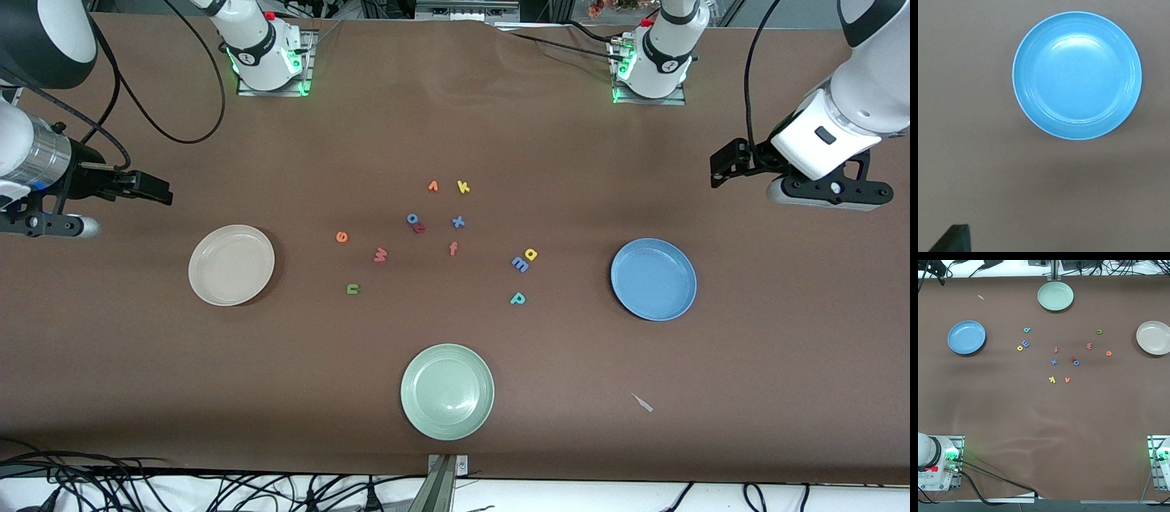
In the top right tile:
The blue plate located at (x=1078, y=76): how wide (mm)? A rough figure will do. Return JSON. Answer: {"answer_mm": 198}
